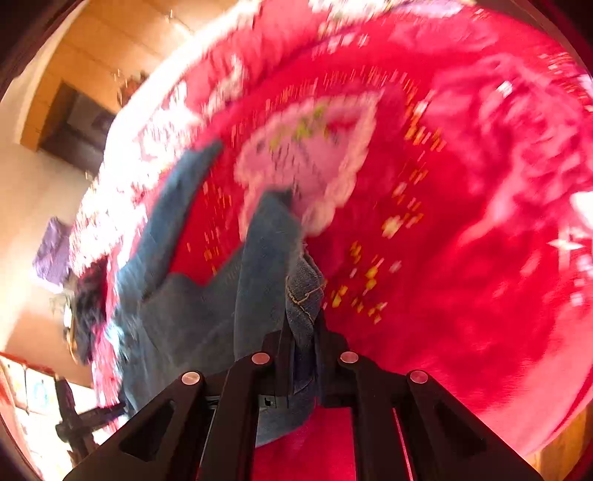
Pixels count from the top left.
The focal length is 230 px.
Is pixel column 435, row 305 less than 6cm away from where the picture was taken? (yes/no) no
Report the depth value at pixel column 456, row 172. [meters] 0.143m or so.
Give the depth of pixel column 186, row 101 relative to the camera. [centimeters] Somewhere near 39.2cm.
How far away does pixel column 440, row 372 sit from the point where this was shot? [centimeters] That's 11.0cm.
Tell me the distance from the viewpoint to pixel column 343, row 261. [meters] Depth: 0.172m.
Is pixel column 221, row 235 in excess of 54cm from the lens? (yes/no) no
